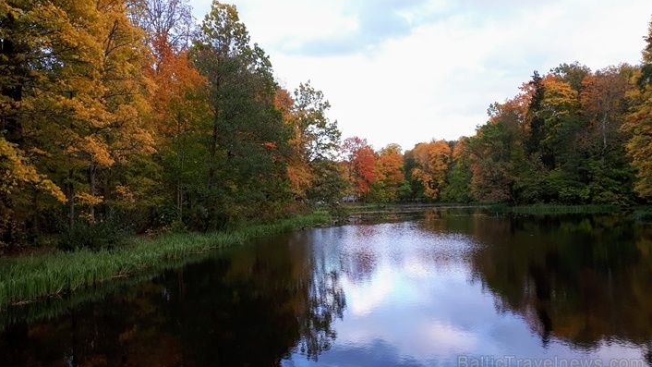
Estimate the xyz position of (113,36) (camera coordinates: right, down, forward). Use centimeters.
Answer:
(-762, -525, 1420)

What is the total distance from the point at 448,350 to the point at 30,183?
12391mm

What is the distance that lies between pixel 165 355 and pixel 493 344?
5.24 meters

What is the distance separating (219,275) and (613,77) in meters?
37.0

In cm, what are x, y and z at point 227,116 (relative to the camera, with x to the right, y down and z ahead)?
(-478, -328, 1931)

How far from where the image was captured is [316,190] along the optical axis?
30.5 m

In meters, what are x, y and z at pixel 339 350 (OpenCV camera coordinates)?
(0.21, 2.68, 6.39)

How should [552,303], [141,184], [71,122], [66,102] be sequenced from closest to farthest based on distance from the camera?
[552,303], [66,102], [71,122], [141,184]

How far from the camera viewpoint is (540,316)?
7683 mm

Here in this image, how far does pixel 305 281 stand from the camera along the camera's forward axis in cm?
1141

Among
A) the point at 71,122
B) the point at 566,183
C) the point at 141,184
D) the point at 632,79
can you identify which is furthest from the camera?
the point at 566,183

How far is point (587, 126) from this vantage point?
37.0 metres

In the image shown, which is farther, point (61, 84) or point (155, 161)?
point (155, 161)

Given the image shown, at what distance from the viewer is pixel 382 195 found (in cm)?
5975

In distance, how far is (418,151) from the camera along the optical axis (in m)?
72.6

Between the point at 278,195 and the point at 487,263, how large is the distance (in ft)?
45.5

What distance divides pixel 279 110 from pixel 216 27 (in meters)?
5.38

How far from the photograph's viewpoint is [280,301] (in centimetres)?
927

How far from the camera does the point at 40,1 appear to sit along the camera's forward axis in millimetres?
10001

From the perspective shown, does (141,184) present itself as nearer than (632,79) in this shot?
Yes

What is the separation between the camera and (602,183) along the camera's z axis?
112 ft

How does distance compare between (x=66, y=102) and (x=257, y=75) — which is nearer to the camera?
(x=66, y=102)

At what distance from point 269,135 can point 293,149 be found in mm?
5230
